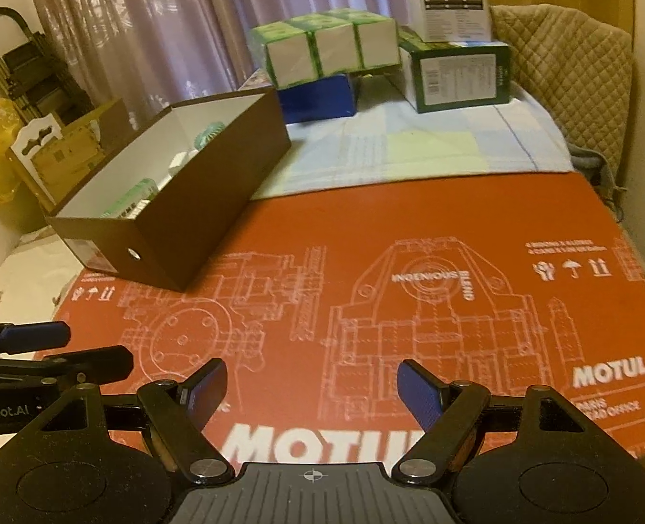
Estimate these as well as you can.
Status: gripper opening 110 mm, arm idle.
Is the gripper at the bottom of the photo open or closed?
The gripper is open, with its two fingers spread apart.

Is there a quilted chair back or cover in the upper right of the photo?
Yes, a beige quilted one is in the upper right.

Using depth, how far is the back stand green-and-white tissue packs at column 327, row 46 from the red cardboard sheet at column 409, row 217? [centimetres]
about 36.9 centimeters

Does the gap between the lens and the surface at column 556, row 183 exceed 80 centimeters?
no

Determine whether the surface at column 189, row 34 or the back stand green-and-white tissue packs at column 327, row 46 is closer to the camera.
the back stand green-and-white tissue packs at column 327, row 46

Which is farther away in this picture, the green carton at column 456, row 72 or the brown shoe box at column 198, row 217?
the green carton

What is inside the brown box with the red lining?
The brown box's lining is white, not red, and it holds a few small green and white items.

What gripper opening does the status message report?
The status message reports a gripper opening of 110 mm.

